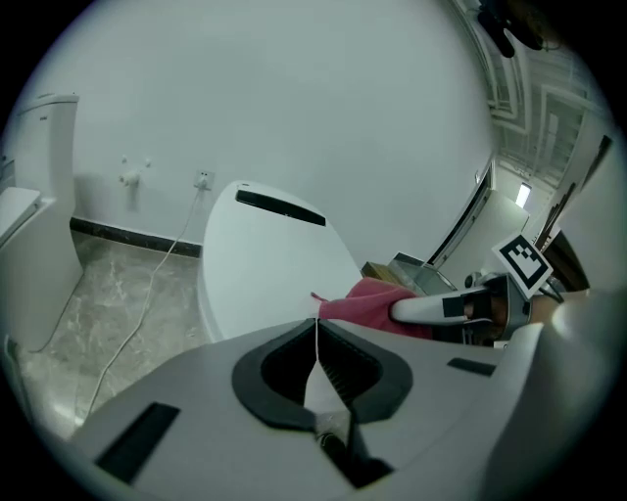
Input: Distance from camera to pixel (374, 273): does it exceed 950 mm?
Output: Yes
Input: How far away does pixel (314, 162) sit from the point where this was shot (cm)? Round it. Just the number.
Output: 64
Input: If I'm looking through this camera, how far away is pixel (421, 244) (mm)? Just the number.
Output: 1482
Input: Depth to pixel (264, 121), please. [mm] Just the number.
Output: 468
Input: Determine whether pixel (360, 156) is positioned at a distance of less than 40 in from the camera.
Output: Yes
